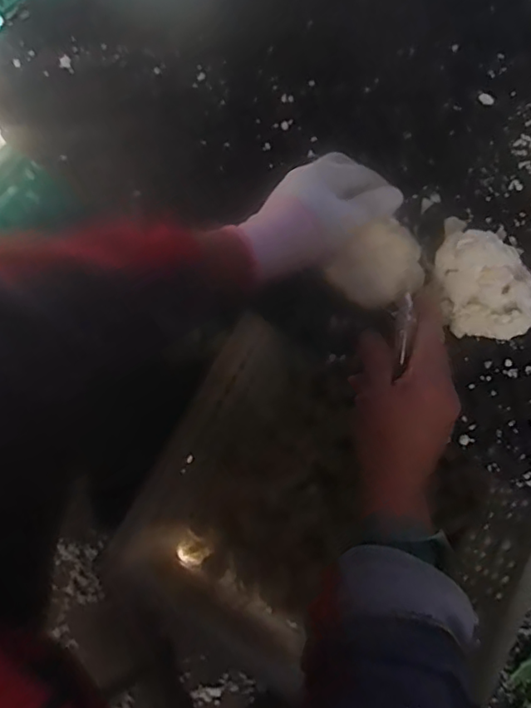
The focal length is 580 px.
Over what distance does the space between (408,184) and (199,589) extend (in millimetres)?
494

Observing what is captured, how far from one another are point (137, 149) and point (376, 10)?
0.939ft

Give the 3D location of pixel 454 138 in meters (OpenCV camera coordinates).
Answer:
(0.182, -0.207, 0.530)

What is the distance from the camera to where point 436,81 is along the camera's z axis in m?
0.547

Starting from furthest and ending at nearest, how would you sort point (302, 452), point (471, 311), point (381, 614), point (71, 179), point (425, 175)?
point (302, 452)
point (71, 179)
point (425, 175)
point (471, 311)
point (381, 614)

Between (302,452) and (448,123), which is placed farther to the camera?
(302,452)

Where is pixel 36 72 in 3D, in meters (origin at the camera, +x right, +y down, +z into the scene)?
(-0.240, -0.299, 0.620)

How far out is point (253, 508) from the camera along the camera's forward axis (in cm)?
73.0

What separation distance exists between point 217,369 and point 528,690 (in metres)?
0.591

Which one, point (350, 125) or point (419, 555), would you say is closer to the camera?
point (419, 555)

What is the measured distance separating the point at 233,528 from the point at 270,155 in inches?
17.27

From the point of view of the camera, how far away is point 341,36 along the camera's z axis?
0.571m

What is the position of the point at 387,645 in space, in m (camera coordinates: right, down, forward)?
(0.068, 0.158, 0.324)

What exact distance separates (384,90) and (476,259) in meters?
0.239

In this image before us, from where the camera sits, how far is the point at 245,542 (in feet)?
2.329

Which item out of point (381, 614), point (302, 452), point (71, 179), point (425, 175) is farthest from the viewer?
point (302, 452)

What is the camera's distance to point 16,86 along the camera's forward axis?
61.9cm

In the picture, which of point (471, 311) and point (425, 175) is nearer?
point (471, 311)

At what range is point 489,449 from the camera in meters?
0.472

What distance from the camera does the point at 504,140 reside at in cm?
52.2

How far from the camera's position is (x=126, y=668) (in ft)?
2.505

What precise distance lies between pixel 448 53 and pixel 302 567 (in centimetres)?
56.6

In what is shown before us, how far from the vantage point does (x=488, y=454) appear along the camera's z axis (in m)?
0.472
